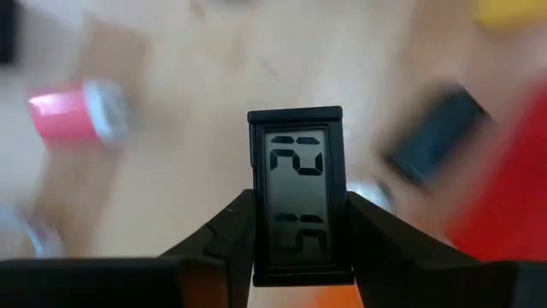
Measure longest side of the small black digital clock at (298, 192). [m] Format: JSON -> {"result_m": 0.058}
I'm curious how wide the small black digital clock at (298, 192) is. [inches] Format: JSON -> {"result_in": 1.2}
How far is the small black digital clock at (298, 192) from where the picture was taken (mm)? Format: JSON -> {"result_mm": 93}
